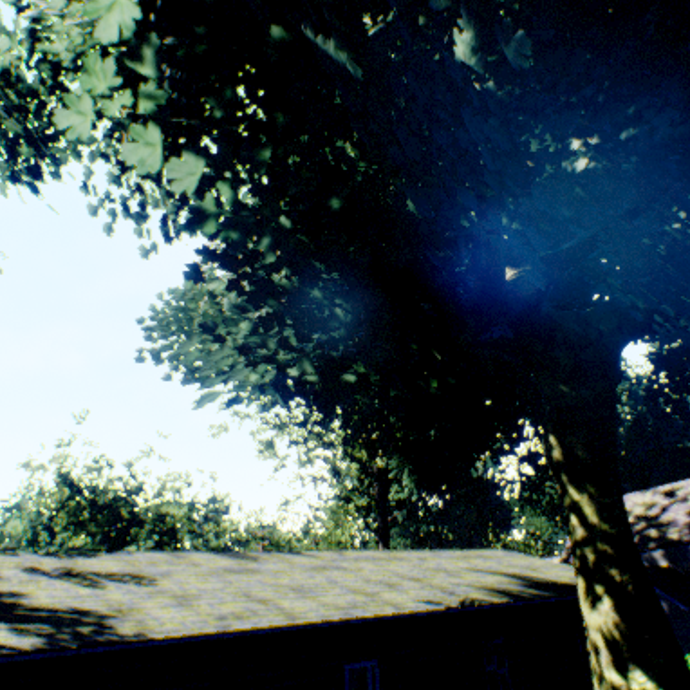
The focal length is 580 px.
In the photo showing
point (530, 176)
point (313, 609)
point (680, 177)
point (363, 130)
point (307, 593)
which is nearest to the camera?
point (363, 130)

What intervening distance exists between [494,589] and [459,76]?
1667 centimetres

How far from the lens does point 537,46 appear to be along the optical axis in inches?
256

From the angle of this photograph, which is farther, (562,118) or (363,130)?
(562,118)

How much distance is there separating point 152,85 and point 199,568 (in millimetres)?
13338

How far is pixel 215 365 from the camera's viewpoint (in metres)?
12.1

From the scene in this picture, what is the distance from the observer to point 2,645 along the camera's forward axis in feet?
32.1

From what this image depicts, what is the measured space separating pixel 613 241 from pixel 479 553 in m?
18.9

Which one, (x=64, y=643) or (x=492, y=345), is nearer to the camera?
(x=64, y=643)

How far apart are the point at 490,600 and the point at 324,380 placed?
1053cm

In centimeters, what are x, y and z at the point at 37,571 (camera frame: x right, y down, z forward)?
(-678, 498, 1426)

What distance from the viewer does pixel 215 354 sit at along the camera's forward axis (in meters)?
12.5

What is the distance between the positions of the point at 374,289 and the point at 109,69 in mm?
4324

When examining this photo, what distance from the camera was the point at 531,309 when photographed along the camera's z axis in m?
12.5

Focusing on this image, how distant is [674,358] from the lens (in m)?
21.2

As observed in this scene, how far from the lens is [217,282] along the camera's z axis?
31.7ft

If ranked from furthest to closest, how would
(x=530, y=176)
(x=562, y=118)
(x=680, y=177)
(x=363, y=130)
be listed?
(x=530, y=176) > (x=680, y=177) > (x=562, y=118) > (x=363, y=130)

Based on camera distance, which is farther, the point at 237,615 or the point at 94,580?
the point at 94,580

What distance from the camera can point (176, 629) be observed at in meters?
11.3

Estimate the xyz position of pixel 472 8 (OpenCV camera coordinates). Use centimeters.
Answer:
(90, -239, 382)

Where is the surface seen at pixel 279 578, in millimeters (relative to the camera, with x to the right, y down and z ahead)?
(-1648, 6083, 16145)

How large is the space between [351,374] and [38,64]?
791cm

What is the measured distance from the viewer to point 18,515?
260 ft
